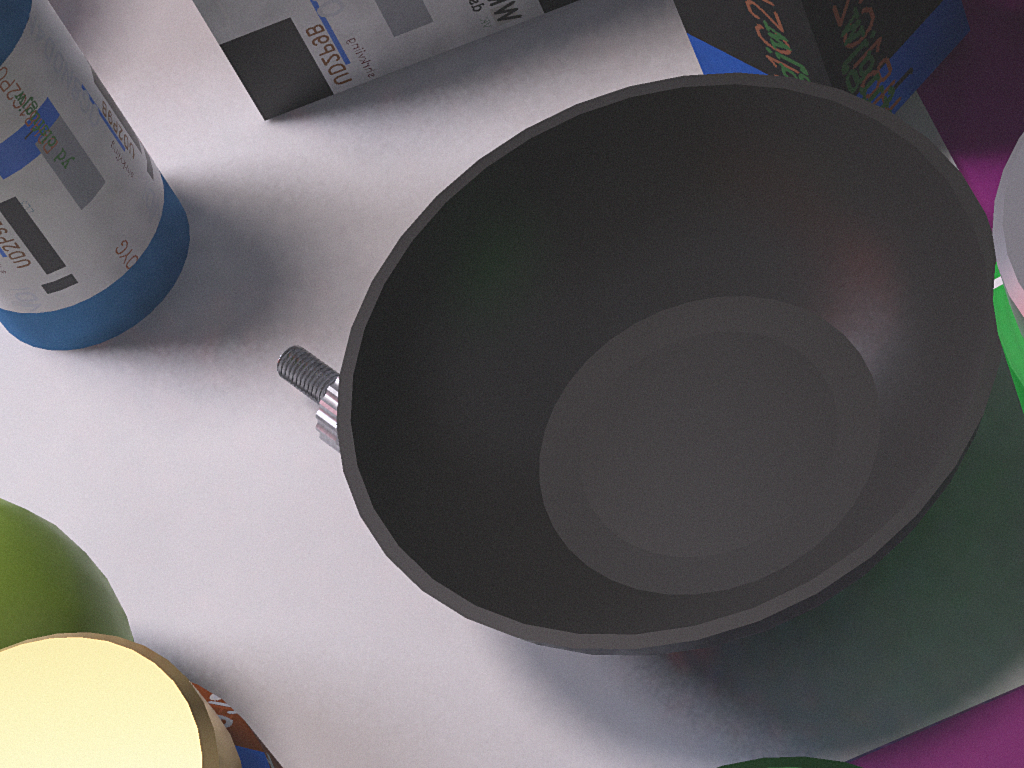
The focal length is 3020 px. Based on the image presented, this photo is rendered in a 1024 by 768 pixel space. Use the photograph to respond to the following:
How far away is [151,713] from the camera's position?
0.473 meters

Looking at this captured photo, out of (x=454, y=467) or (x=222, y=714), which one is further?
(x=454, y=467)

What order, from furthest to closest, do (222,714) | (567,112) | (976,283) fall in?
(567,112)
(976,283)
(222,714)

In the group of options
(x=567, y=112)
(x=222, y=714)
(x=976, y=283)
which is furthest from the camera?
(x=567, y=112)

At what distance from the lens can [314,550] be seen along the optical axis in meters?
0.625

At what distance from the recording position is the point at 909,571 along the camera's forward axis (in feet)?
1.895

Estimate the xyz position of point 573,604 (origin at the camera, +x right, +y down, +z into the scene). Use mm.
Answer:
(12, 43, 582)

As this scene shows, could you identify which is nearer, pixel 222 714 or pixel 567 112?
pixel 222 714

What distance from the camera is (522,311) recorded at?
62.3 centimetres

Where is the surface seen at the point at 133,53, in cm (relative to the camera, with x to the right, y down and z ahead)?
(-9.1, -7.9, 72.4)

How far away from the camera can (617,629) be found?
1.873 feet

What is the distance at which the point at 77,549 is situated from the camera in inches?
23.02

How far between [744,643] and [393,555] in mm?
70

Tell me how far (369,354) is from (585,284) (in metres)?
0.052

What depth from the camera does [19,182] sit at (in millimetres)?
632

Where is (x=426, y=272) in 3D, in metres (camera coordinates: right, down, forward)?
(-0.017, -0.023, 0.614)

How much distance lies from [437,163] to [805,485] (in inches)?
5.15

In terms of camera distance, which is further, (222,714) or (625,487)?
(625,487)

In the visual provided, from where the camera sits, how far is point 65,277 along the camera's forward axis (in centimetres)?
65.6

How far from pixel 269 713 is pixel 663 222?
12.9 cm

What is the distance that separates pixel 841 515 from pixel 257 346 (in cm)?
14.6

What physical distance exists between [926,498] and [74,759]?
16.2 cm

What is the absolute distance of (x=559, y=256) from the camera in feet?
2.051
